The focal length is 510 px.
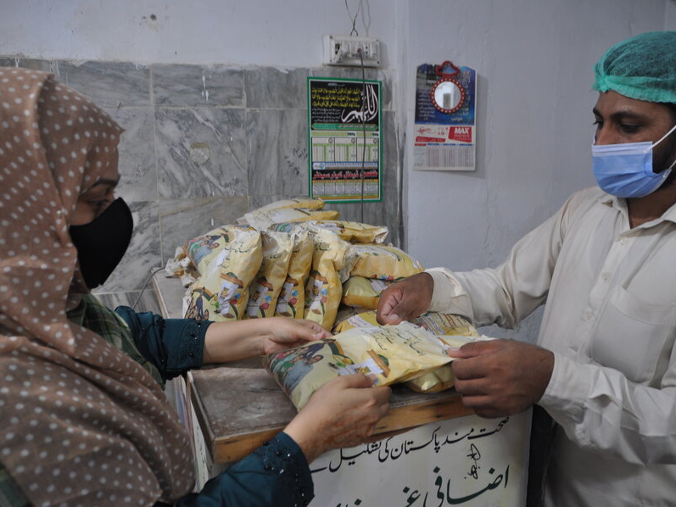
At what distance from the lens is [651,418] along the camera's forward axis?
970 mm

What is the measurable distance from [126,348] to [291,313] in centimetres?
64

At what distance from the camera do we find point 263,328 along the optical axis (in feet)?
4.37

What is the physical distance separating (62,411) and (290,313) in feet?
3.13

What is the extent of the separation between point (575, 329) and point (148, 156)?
2056mm

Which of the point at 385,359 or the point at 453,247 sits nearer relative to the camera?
the point at 385,359

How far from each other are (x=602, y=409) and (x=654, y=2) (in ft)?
11.5

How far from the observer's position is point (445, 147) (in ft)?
9.55

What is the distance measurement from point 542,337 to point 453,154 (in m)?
1.67

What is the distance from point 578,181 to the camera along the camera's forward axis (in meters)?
3.31

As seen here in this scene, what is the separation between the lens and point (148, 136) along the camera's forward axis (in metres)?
2.49

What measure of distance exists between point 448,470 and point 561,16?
2988mm

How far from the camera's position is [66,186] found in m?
0.77

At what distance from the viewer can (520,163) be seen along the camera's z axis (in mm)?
3147

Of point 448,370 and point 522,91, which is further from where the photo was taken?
point 522,91

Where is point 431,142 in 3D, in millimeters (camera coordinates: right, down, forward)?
(528, -630, 2871)

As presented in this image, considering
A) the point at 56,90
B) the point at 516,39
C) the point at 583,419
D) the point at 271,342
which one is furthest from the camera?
the point at 516,39

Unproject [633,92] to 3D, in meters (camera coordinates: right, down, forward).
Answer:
(0.72, -0.39, 1.22)

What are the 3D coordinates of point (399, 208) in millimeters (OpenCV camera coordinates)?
(359, -262, 2942)

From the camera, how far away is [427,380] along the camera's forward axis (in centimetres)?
104

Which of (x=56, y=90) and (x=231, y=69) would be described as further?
(x=231, y=69)

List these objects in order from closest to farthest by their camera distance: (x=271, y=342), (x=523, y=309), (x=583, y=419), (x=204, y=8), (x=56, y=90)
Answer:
(x=56, y=90) < (x=583, y=419) < (x=271, y=342) < (x=523, y=309) < (x=204, y=8)

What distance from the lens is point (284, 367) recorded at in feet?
3.53
